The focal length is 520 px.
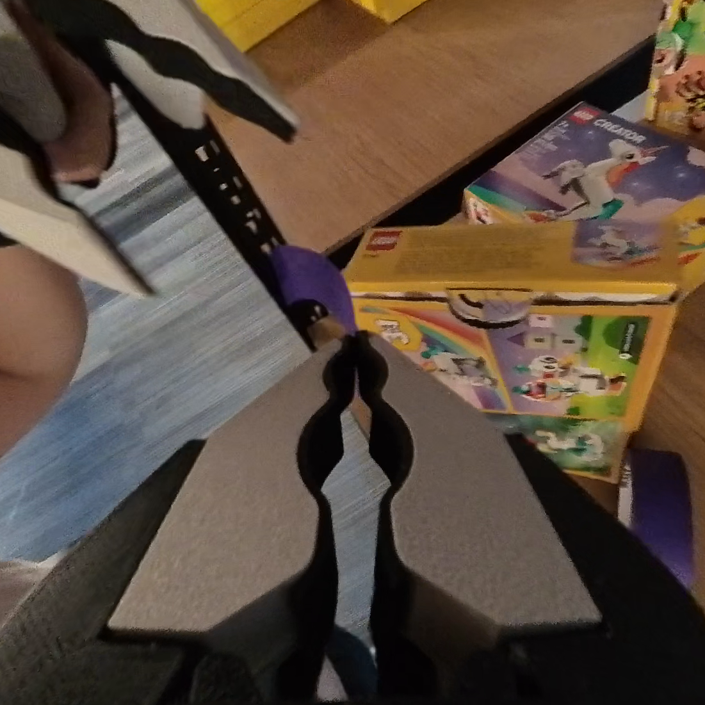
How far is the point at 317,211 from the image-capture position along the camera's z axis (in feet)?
1.994

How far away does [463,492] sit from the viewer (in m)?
0.082

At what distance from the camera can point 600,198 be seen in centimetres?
41.9

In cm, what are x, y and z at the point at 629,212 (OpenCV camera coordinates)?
(21.5, -10.6, 40.2)

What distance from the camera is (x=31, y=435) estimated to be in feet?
7.780

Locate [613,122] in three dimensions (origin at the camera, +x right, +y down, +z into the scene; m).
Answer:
(0.228, -0.198, 0.459)

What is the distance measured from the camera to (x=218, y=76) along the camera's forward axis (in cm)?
16.4

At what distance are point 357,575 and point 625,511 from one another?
1.362 metres

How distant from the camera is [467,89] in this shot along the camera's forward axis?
63.9 cm

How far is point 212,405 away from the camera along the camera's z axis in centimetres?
210.0

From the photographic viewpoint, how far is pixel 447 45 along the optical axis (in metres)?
0.704

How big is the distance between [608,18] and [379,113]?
28.3 centimetres

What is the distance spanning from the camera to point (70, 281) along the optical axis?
371 millimetres

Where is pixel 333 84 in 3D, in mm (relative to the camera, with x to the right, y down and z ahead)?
(-24, -371, 750)

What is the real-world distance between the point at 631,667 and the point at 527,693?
1.3 centimetres
